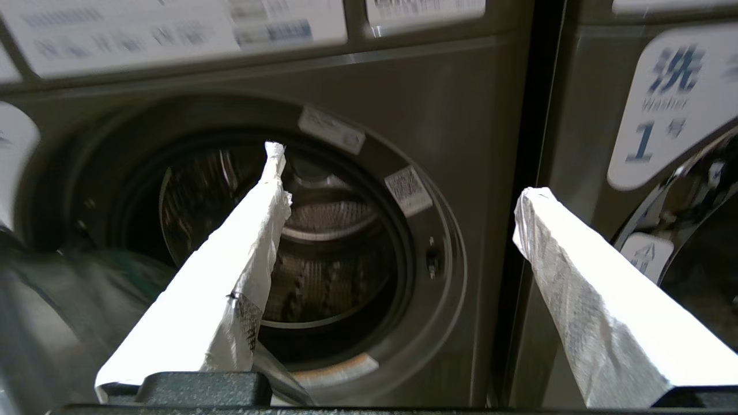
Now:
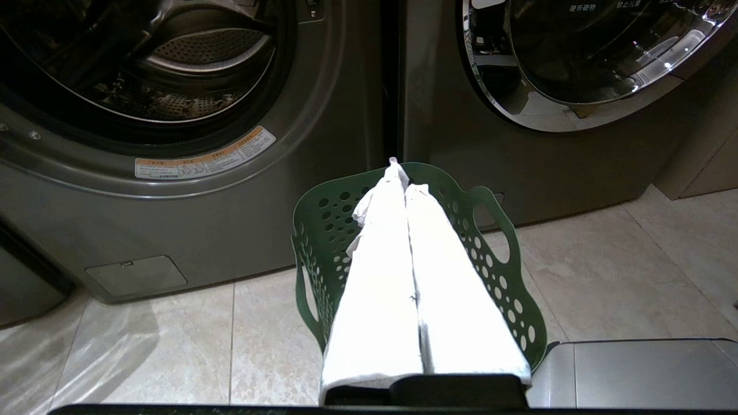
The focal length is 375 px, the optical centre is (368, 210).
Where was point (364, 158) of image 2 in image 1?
[469, 387]
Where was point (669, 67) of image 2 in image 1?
out of view
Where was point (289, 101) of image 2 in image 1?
[397, 338]
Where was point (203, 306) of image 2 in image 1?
out of view
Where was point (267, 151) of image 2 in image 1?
[369, 378]
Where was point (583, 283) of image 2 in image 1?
out of view
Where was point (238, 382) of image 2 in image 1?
out of view
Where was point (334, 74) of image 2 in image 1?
[447, 325]
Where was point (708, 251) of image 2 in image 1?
out of view
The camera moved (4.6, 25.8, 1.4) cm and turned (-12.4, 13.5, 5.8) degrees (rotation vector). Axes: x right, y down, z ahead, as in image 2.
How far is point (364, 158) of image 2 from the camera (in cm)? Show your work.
Match in image 1: (469, 387)
Lens distortion: small
Corrected for the turn = (469, 387) rotated by (12.4, -13.5, -5.8) degrees = (386, 286)
Shift in y = 286 - 158 = 128 px
Pixels from centre = 286 - 210 = 76 px
Depth = (focal length * move down - pixels from centre * move ahead) / shift = (375 * 25.8 - 76 * 1.4) / 128 = (9675 - 106.4) / 128 = 9568.6 / 128 = 74.8 cm
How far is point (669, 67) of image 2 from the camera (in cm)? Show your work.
Match in image 1: out of view, so can't triangulate
Estimated depth: about 65.4 cm
